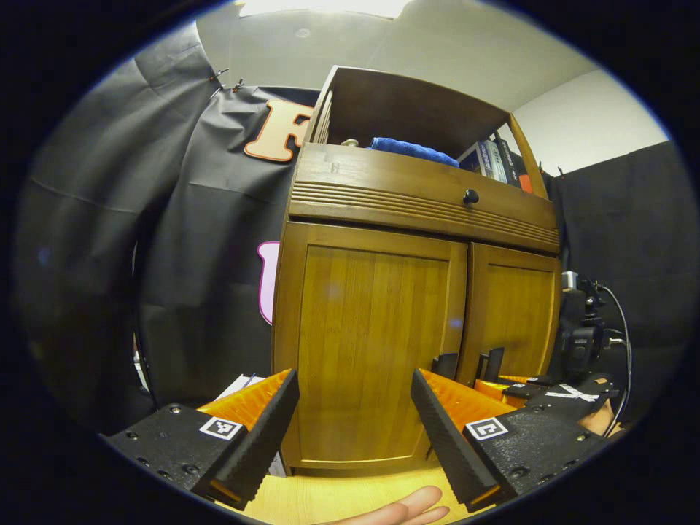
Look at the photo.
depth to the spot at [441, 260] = 31.7 cm
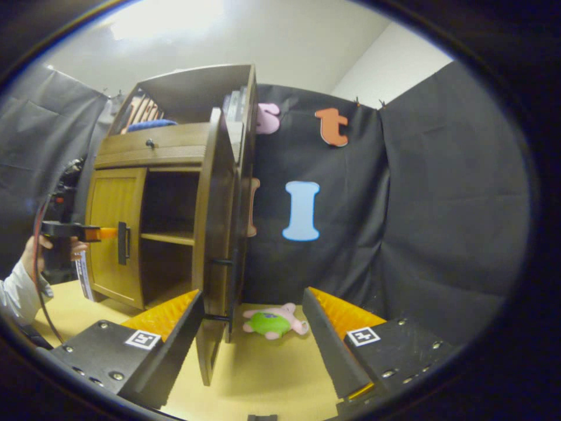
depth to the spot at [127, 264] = 39.4 cm
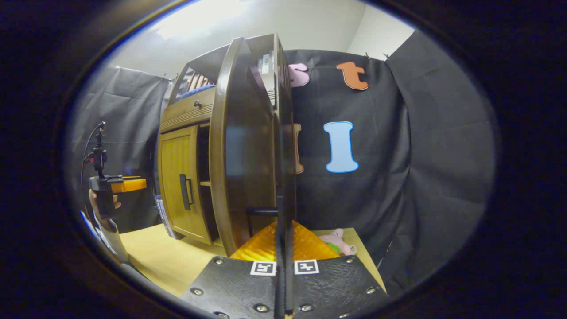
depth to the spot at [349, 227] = 68.4 cm
